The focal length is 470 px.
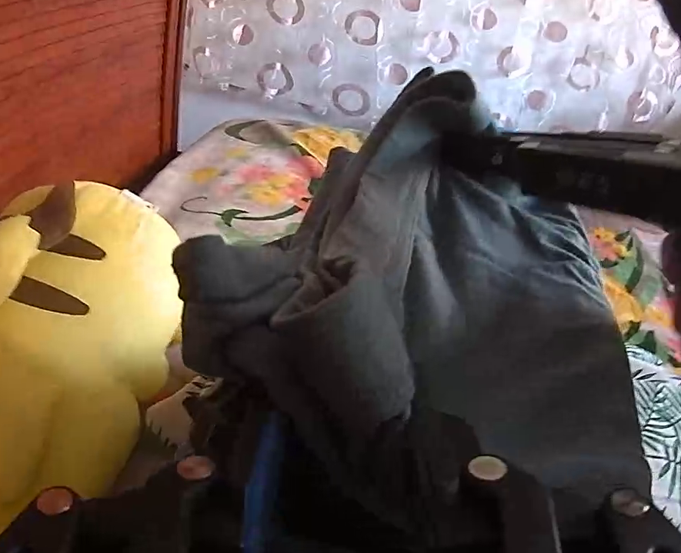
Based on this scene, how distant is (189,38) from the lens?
1.75 meters

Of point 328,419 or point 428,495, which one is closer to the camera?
point 428,495

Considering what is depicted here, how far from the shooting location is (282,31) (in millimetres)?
1719

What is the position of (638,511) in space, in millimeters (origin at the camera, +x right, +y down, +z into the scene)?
(51, 41, 63)

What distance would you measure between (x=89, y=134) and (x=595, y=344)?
2.628 feet

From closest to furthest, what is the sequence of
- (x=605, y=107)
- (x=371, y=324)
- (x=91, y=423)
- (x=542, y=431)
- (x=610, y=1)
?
1. (x=371, y=324)
2. (x=542, y=431)
3. (x=91, y=423)
4. (x=610, y=1)
5. (x=605, y=107)

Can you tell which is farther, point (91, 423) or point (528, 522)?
point (91, 423)

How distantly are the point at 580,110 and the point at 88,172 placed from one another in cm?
186.3

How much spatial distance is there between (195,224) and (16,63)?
39.0cm

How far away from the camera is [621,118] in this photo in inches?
68.05

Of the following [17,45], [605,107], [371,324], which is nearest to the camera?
[371,324]

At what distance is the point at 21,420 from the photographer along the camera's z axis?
0.891 ft

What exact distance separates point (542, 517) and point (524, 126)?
205.8 centimetres

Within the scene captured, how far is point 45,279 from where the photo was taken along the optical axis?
37.3 cm

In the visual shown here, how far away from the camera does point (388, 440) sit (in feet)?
0.34

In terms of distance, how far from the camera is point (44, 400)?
0.30 m

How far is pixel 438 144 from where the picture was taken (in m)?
0.21

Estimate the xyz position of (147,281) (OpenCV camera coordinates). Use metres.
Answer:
(-0.195, 0.005, 0.453)

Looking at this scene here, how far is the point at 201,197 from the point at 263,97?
1.22 meters

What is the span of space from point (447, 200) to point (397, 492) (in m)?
0.14

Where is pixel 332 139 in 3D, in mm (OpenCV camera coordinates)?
(-22, -345, 1166)

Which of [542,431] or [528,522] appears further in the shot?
[542,431]

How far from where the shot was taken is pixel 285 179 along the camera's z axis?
96.6 cm
